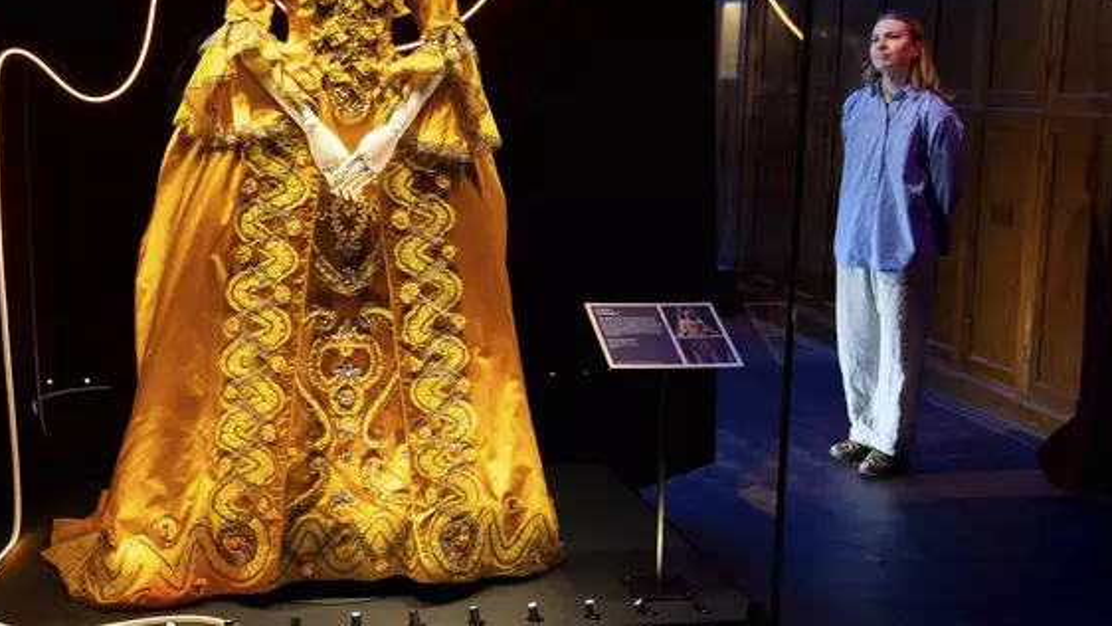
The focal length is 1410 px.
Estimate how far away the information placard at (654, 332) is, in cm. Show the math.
Opposite edges: (584, 305), (743, 366)
Actual span ≈ 34.2 cm
Apparent span = √((743 - 584)² + (366 - 305)²) = 170 px
Distance from the camera = focal length × actual span / apparent span = 1410 × 34.2 / 170 = 283.7 cm
